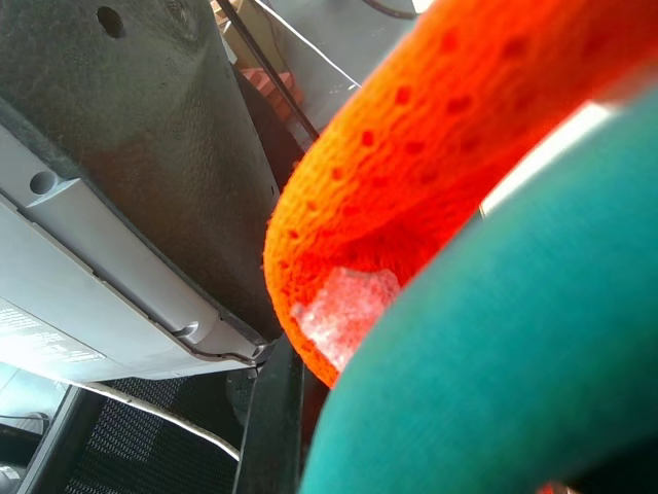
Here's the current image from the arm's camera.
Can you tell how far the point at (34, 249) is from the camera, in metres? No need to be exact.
That's 0.13 m.

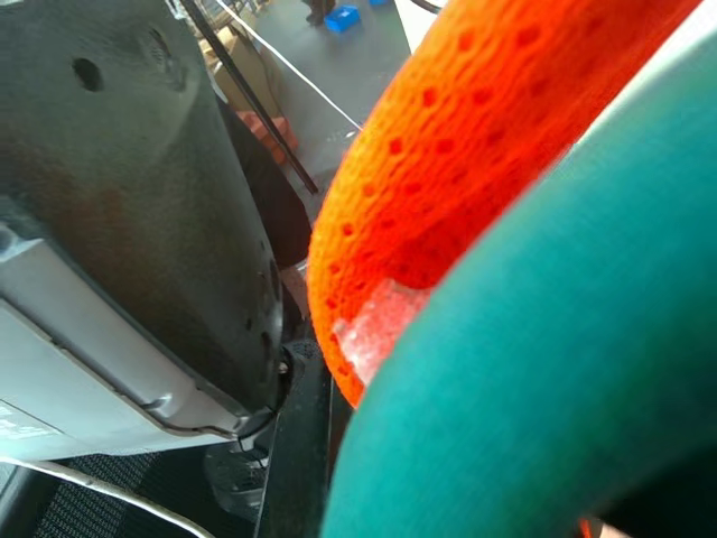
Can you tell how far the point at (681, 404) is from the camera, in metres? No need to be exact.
That's 0.05 m.

